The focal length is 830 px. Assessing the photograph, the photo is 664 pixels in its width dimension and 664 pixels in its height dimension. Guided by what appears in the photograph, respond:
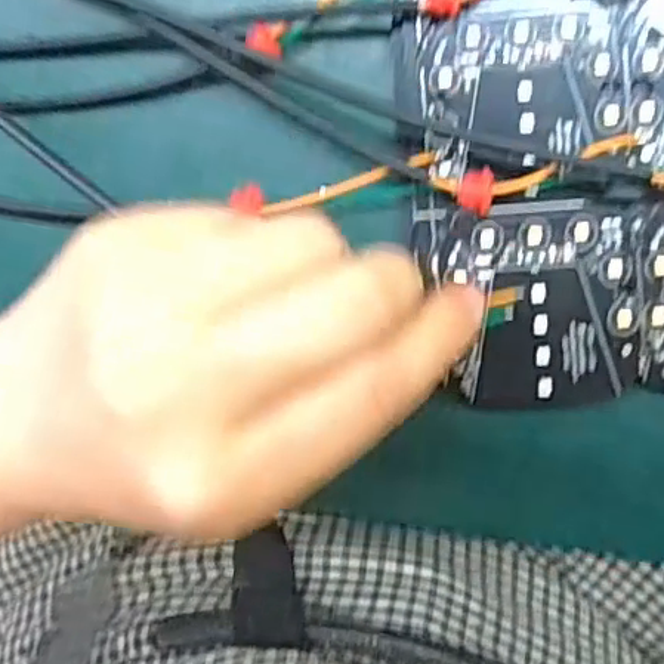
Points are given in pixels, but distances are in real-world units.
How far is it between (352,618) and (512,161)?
17.7cm

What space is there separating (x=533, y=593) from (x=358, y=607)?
2.93 inches

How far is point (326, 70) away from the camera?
22.9cm

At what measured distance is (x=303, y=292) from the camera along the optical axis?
162 millimetres

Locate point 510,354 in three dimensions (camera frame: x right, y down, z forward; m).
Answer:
(0.049, 0.006, 0.226)

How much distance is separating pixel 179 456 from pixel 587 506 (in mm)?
132

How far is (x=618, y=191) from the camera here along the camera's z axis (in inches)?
8.49

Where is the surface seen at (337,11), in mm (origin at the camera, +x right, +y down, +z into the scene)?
(2, -87, 220)

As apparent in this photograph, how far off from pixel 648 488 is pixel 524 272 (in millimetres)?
72

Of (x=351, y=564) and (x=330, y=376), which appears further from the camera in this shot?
(x=351, y=564)

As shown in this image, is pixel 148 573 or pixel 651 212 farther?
pixel 148 573

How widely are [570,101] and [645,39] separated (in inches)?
1.00

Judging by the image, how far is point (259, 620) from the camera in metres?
0.297

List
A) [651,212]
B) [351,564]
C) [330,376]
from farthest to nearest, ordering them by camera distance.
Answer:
[351,564], [651,212], [330,376]

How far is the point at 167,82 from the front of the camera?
0.233 metres

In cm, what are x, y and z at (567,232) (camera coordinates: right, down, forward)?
(6.4, -2.7, 21.9)

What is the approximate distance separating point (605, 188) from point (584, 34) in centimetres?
4.1

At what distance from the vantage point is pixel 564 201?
0.219 m

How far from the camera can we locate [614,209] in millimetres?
216

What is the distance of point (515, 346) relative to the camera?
225 millimetres

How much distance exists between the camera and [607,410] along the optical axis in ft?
0.754

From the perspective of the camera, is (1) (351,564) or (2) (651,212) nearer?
(2) (651,212)

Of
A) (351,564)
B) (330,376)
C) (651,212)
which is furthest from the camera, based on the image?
(351,564)
